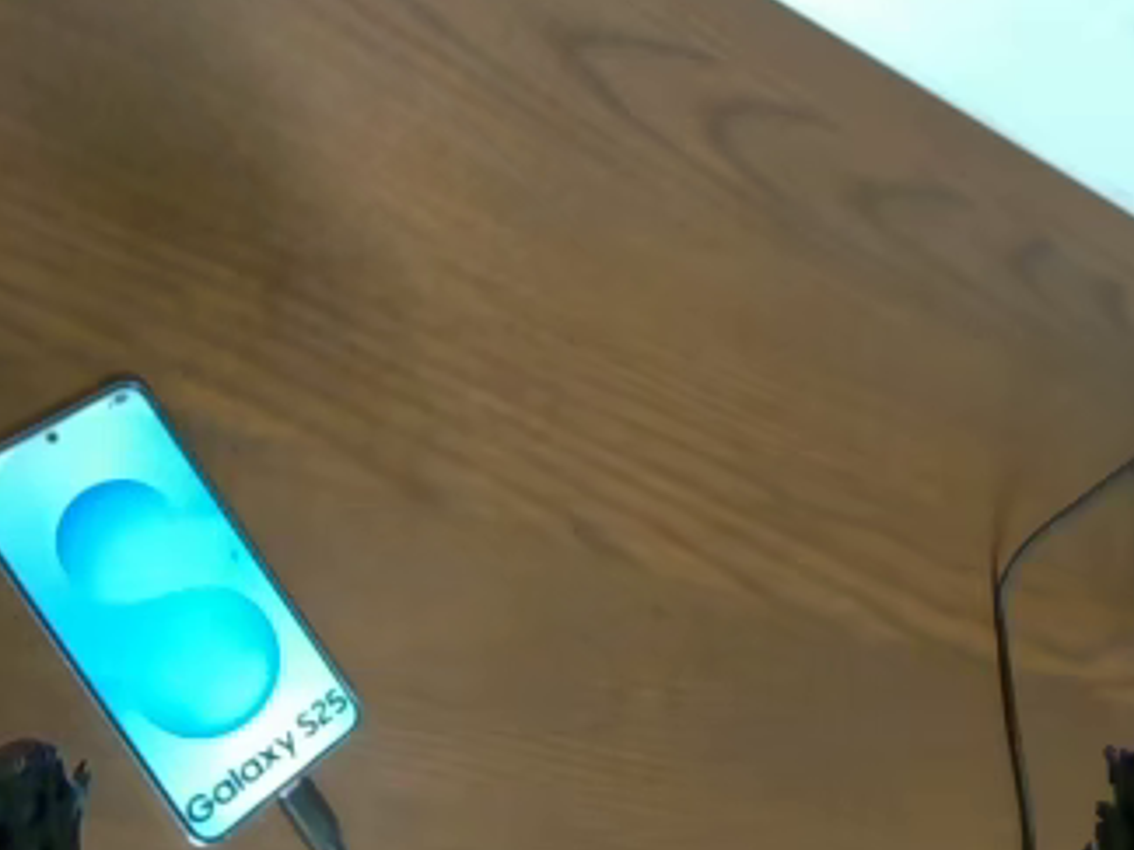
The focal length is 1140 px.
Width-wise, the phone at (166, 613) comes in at 68 mm.
